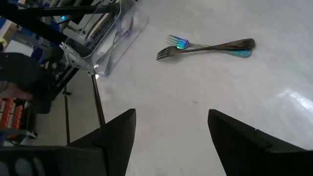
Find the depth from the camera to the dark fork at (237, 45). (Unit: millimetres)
It's about 270 millimetres away.
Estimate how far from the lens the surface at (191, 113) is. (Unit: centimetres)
29.1 centimetres.
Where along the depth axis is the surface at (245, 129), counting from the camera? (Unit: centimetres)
Roughly 7.5 centimetres.
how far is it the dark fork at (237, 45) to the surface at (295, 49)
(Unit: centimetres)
I get 7.8 centimetres.
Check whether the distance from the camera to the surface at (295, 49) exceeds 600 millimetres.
No
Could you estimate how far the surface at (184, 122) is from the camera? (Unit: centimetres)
Roughly 29.2 centimetres.
